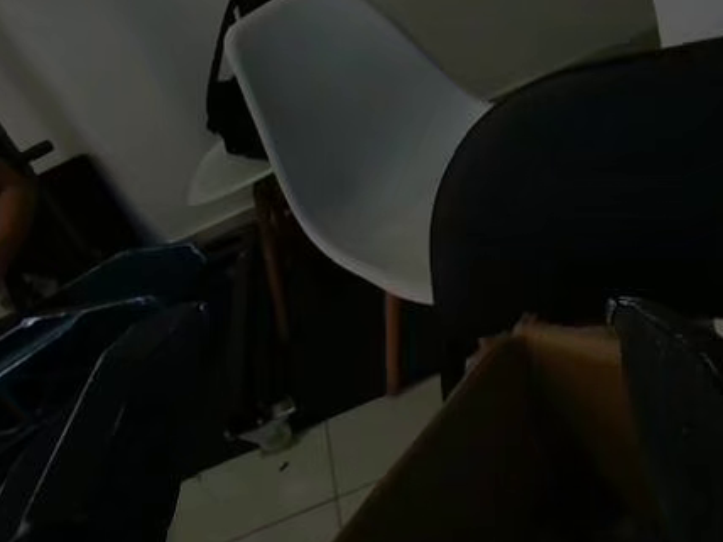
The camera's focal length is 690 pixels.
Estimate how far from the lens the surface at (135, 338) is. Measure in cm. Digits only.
9.3
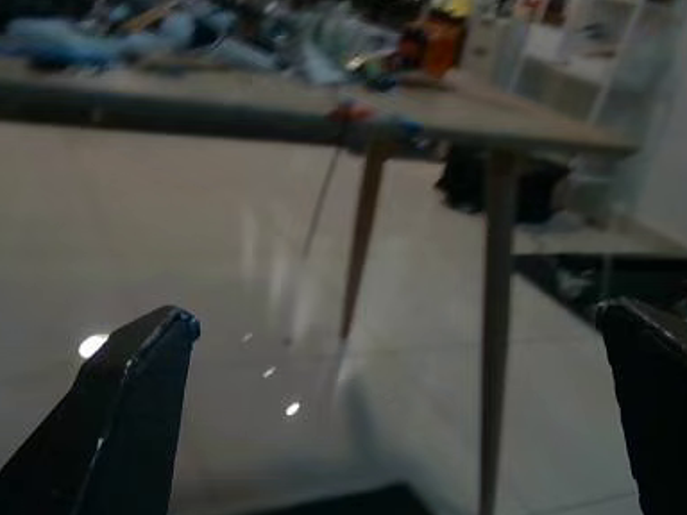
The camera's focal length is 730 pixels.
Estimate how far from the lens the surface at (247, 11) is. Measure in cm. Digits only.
117.8
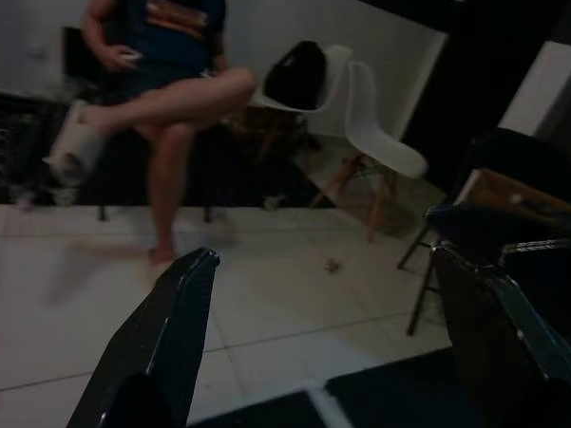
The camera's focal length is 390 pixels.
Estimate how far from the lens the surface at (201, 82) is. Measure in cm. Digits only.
104.8
